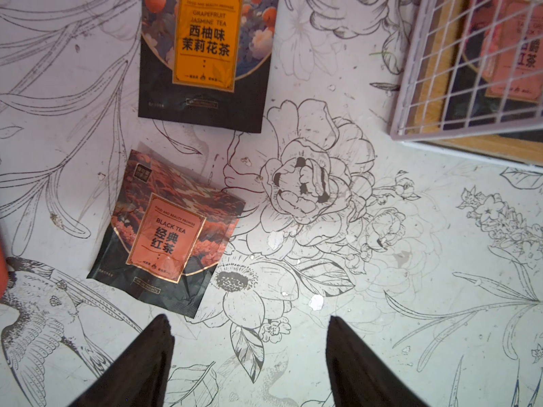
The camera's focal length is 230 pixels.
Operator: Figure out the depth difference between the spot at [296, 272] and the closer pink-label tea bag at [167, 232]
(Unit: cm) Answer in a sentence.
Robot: Compared with the pink-label tea bag at [167, 232], the spot at [296, 272] is farther from the lens by 2.7 centimeters.
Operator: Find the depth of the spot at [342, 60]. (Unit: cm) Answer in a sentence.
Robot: The depth of the spot at [342, 60] is 14.9 centimeters.
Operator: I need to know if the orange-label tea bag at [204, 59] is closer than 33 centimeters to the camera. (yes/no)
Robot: Yes
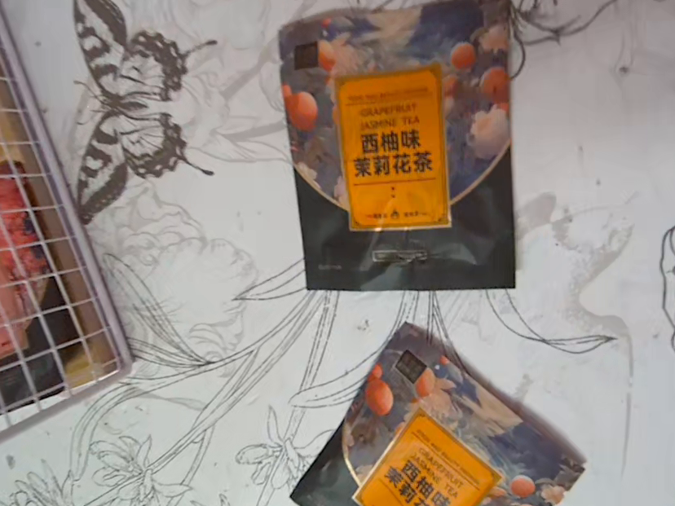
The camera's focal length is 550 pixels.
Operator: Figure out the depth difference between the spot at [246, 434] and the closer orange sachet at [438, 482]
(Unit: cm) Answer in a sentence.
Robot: Compared with the orange sachet at [438, 482], the spot at [246, 434] is farther from the lens by 3.5 centimeters.
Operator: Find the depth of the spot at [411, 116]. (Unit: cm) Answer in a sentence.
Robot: The depth of the spot at [411, 116] is 18.3 centimeters.
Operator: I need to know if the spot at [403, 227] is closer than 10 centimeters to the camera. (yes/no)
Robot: No
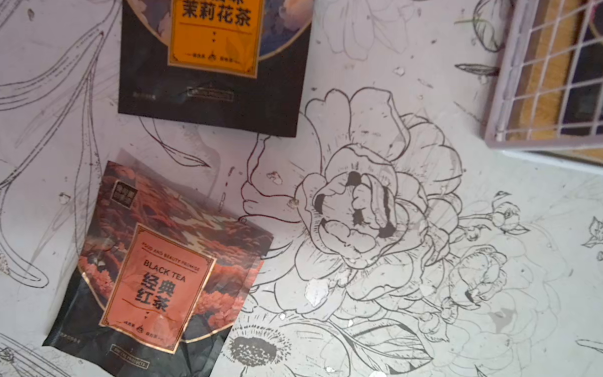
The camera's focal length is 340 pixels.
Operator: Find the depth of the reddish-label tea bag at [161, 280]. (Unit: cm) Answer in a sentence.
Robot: The depth of the reddish-label tea bag at [161, 280] is 14.5 centimeters.
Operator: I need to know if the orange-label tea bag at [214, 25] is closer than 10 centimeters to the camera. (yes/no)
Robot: No
